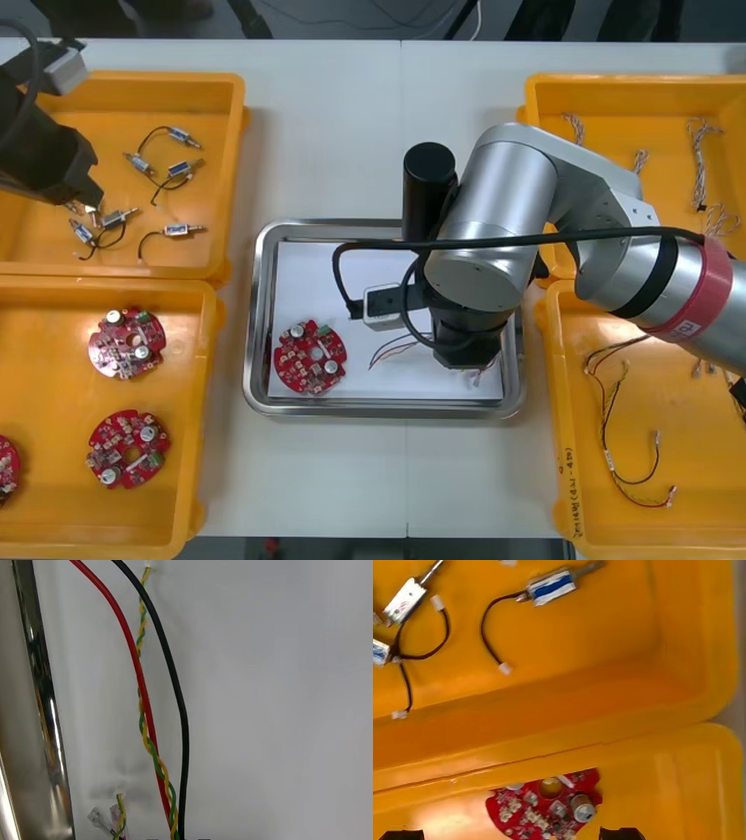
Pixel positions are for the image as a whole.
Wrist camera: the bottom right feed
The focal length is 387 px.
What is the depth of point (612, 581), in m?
0.26
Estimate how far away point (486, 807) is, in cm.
30.2
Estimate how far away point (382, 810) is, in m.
0.24
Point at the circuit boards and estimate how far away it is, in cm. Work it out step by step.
Pixel: (544, 807)
Edge pixels: (493, 823), (601, 800)
Apparent span = √((601 - 493)² + (823 - 800)²) = 110 px
Actual span ≈ 8.8 cm
Depth = focal length × actual span / apparent span = 387 × 8.8 / 110 = 31.0 cm
